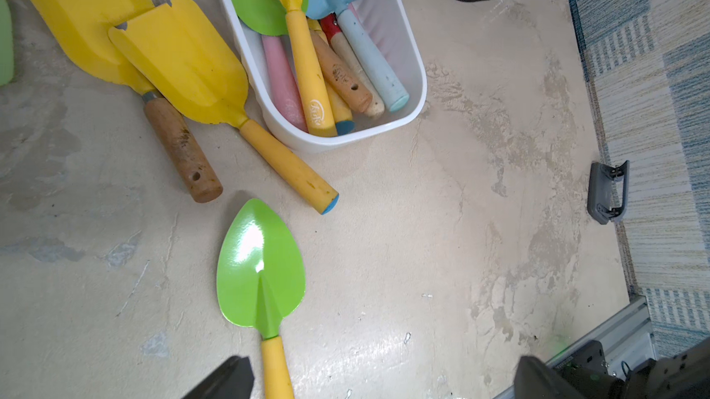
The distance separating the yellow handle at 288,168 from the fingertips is 20cm.
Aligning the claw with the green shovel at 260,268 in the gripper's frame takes 11cm to the left and 6cm down.
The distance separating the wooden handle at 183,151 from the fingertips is 21cm.
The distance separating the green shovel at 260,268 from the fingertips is 18cm.
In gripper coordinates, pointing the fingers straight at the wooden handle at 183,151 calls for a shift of 15cm to the left and 3cm up.
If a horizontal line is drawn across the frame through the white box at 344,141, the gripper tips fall below it.
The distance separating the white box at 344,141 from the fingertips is 18cm.
